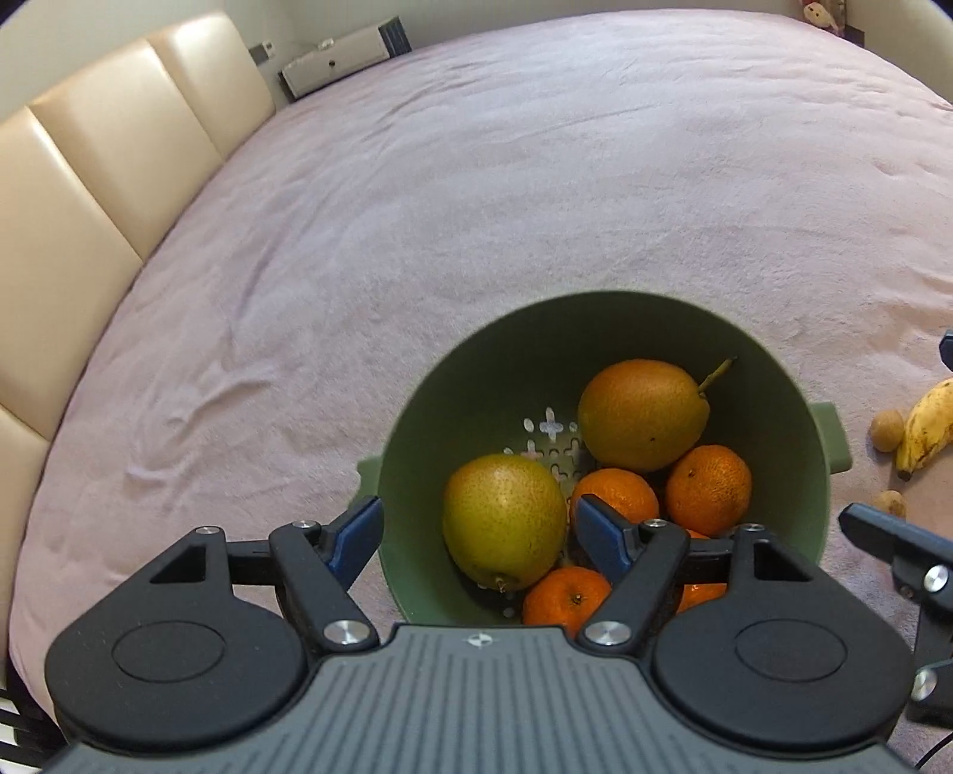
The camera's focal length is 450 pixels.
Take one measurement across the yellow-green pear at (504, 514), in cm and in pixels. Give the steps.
Actual size ≈ 6.5 cm
Endpoints: (504, 453), (504, 592)
Size in pixels = 592 - 453 = 139 px
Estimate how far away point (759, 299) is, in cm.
27.3
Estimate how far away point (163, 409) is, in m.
0.414
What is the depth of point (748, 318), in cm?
26.8
